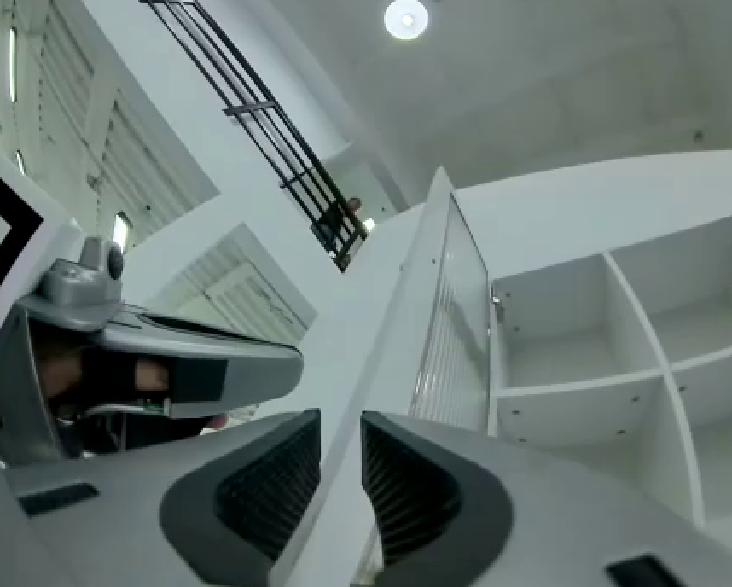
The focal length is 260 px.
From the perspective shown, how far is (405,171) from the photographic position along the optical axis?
4020 mm

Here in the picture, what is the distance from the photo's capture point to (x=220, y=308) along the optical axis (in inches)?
94.91

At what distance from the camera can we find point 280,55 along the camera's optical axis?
2.789 meters

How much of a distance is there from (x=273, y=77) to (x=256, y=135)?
57.18 inches

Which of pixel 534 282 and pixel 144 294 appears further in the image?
pixel 144 294

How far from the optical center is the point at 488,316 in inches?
19.05

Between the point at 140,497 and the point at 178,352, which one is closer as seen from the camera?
the point at 140,497

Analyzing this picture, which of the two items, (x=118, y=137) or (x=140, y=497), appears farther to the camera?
(x=118, y=137)

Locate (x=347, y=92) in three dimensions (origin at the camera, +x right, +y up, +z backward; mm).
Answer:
(-226, 3112, -3399)

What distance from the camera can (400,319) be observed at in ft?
0.688

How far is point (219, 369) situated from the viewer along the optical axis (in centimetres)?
9.9

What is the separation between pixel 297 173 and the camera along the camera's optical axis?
7.762 feet

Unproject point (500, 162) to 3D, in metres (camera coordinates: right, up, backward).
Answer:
(2.310, 2.172, -3.887)

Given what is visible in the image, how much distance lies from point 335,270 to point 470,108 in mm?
3647

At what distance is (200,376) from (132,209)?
10.678 ft

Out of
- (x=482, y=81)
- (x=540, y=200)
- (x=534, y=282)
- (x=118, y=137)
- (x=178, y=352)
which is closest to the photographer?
(x=178, y=352)

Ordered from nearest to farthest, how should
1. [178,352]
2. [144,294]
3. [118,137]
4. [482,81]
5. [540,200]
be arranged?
[178,352] → [144,294] → [540,200] → [118,137] → [482,81]

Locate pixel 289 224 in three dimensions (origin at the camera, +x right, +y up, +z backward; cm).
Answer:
(-53.2, 48.7, -171.8)

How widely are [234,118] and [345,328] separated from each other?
6.468ft

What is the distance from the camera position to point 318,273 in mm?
1832

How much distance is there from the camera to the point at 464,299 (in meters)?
0.375

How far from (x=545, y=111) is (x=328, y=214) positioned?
3.843 m

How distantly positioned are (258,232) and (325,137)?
96.63 inches
